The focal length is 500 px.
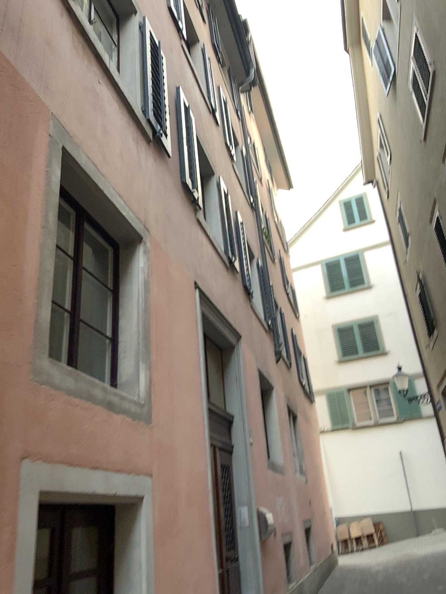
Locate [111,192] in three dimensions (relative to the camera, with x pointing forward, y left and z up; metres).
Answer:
(3.25, 0.73, 0.67)

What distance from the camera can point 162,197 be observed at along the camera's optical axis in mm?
4445

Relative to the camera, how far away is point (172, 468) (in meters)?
3.46

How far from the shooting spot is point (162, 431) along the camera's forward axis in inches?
135

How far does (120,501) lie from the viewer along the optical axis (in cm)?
271

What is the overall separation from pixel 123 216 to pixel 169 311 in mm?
899

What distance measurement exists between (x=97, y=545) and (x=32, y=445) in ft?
3.26

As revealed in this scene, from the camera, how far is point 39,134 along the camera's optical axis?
2.54m

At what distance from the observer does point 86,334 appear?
3576 millimetres

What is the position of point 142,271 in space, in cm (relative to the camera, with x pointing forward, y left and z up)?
(368, 61, 18)

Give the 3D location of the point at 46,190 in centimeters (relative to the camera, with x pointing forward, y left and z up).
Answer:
(251, 89, 53)

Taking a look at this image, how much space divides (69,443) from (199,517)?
6.12 feet

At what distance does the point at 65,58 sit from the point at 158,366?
2.08m

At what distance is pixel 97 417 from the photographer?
8.49ft

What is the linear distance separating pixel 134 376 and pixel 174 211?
1938 mm

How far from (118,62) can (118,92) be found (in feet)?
2.75

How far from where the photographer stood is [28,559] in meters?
1.91

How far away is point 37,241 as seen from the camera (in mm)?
2338
